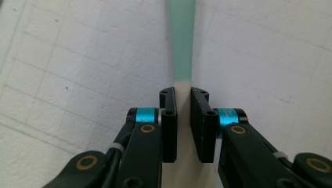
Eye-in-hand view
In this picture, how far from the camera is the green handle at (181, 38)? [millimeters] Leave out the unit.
107
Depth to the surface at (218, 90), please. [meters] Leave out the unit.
0.109
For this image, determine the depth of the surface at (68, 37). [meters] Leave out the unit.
0.116
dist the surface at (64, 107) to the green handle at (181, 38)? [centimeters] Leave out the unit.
9.1
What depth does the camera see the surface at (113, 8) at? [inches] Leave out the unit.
4.5
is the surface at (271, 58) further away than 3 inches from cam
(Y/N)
Y
